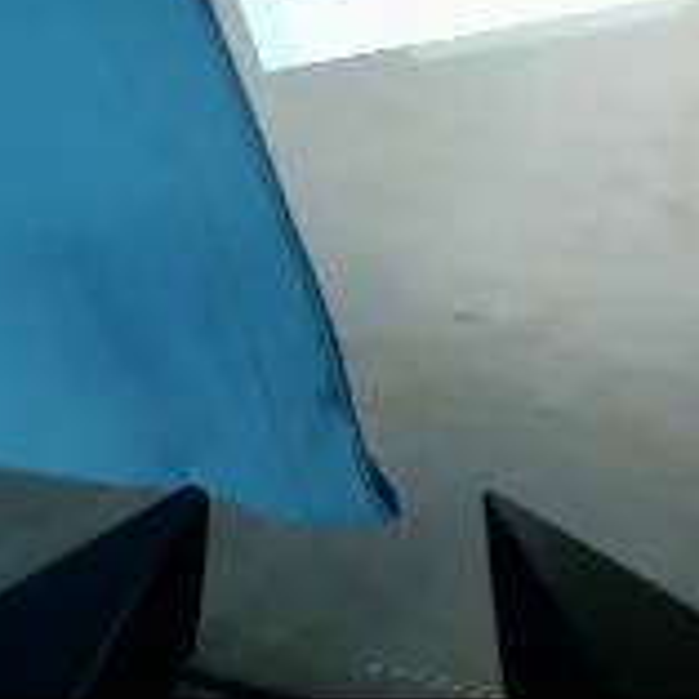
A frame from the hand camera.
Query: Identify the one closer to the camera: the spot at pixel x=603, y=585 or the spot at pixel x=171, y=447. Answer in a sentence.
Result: Of the spot at pixel x=171, y=447 and the spot at pixel x=603, y=585, the one nearer the lens is the spot at pixel x=603, y=585.
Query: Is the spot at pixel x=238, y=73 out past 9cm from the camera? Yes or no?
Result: Yes
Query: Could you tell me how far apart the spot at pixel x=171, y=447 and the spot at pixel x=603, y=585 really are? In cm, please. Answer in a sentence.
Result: The spot at pixel x=603, y=585 lies at a distance from the spot at pixel x=171, y=447 of about 11.9cm.
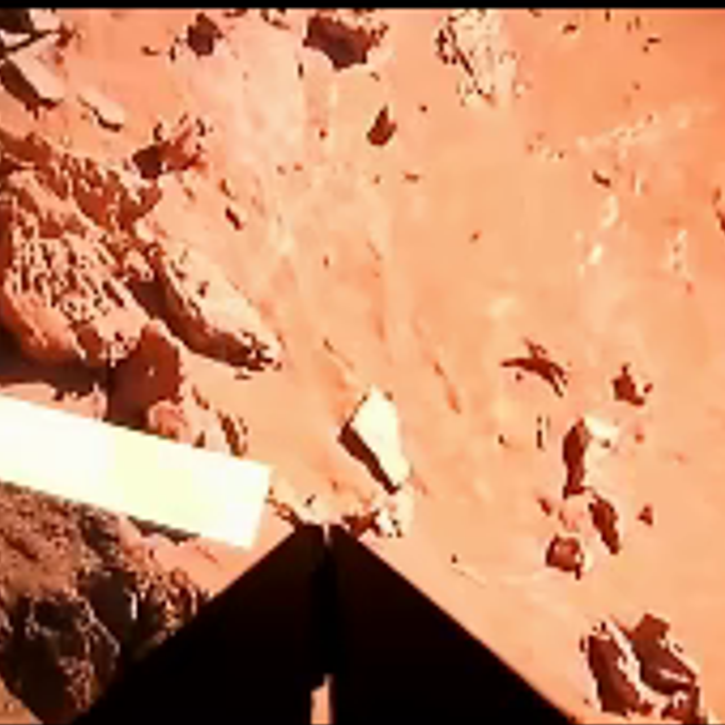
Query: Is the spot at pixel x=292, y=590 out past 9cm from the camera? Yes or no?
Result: Yes
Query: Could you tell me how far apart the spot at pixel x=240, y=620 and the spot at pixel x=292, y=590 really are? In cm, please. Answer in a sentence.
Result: The spot at pixel x=292, y=590 lies at a distance from the spot at pixel x=240, y=620 of about 1.3cm.
